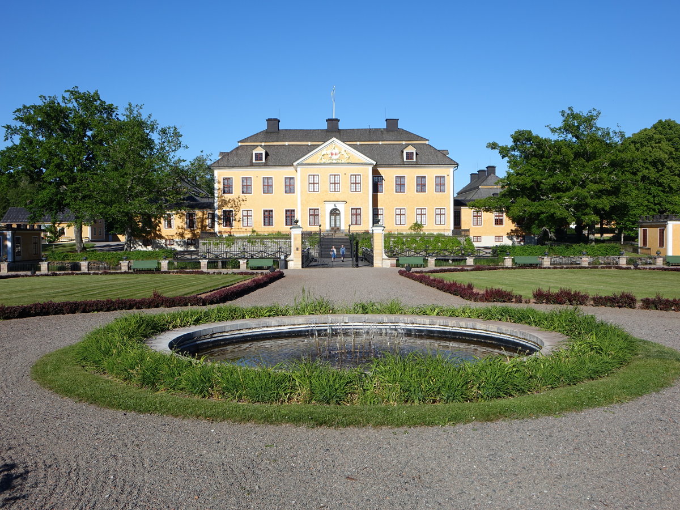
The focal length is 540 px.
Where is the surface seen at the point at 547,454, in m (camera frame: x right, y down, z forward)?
(1.91, 1.84, 4.99)

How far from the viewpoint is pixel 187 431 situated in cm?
566

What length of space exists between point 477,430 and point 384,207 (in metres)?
43.5

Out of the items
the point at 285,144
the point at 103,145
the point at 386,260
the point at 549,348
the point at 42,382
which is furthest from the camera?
the point at 285,144

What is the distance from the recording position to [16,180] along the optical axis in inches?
1651

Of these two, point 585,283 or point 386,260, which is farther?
point 386,260

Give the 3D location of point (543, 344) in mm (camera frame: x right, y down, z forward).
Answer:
(3527, 1559, 9398)

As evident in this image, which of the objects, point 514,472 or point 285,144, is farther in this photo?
point 285,144

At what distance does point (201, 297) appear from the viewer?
52.1ft

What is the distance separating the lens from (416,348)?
33.0 feet

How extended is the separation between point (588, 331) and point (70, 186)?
39193mm

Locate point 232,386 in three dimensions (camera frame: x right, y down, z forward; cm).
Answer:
(-131, 161, 662)

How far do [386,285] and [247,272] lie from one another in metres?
8.98

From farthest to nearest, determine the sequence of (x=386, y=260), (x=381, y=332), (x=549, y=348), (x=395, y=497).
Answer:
(x=386, y=260) → (x=381, y=332) → (x=549, y=348) → (x=395, y=497)

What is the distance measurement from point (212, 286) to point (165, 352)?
1151cm

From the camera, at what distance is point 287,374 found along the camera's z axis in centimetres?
693

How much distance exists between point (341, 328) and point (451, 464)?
6.73m

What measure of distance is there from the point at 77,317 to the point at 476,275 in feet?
57.9

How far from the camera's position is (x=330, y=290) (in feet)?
61.6

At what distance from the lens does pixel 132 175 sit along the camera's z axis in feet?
132

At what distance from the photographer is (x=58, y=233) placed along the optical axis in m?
51.2

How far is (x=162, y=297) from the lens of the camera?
607 inches

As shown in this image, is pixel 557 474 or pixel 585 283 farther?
pixel 585 283
